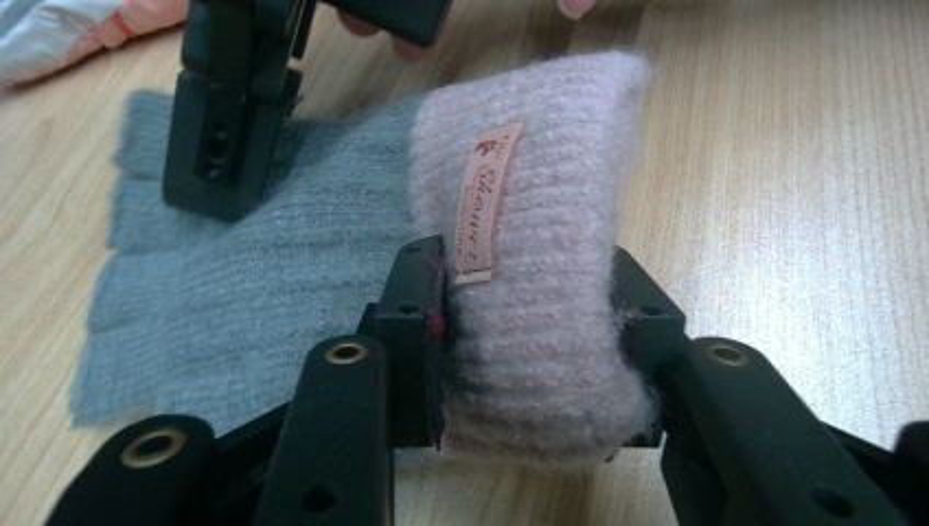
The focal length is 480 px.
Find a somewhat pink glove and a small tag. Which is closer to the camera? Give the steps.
Somewhat pink glove: pixel (55, 31), depth ≈ 20.8 cm
Small tag: pixel (489, 161), depth ≈ 9.3 cm
Depths: 9.3 < 20.8
Closer to the camera: small tag
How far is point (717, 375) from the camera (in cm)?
6.5
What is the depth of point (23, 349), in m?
0.153
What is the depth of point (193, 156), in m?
0.119
